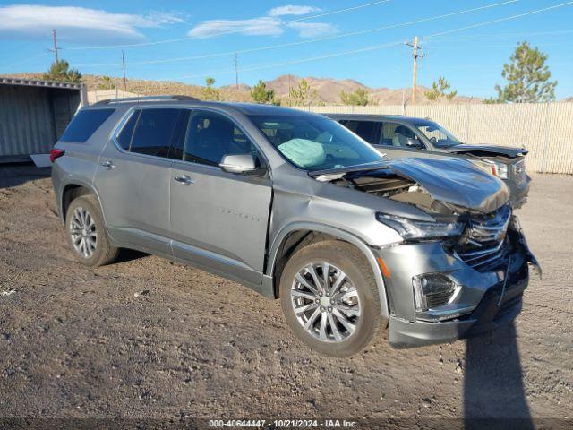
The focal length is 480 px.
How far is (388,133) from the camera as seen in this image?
31.2 feet

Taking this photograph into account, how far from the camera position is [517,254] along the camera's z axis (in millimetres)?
3848

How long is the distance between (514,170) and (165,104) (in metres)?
6.59

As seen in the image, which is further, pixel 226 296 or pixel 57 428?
pixel 226 296

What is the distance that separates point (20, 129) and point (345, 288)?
16923 mm

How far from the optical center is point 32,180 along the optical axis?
39.4 ft

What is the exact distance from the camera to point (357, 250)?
3.45 meters

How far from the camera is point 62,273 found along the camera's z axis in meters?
5.50

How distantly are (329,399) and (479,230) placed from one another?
63.1 inches

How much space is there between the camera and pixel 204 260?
4363 millimetres

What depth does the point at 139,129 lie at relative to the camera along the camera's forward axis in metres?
5.11

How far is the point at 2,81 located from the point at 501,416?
14716 millimetres

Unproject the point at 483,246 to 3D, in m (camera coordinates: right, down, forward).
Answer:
(1.43, 0.23, 3.51)

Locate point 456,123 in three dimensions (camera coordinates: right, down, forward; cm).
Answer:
(687, -372, 1950)

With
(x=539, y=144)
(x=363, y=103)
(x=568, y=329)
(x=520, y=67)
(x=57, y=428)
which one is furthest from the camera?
(x=363, y=103)

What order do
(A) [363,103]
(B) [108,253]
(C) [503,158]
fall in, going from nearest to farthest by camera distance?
(B) [108,253]
(C) [503,158]
(A) [363,103]

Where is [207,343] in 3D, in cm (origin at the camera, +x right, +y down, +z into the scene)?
(-64, 104, 388)

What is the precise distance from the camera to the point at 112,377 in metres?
3.37

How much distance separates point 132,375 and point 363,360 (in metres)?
1.69

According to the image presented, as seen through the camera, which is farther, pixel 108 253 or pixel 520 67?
pixel 520 67

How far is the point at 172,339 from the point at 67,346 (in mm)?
807

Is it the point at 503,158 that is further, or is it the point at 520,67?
the point at 520,67

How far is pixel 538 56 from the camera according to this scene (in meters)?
35.0
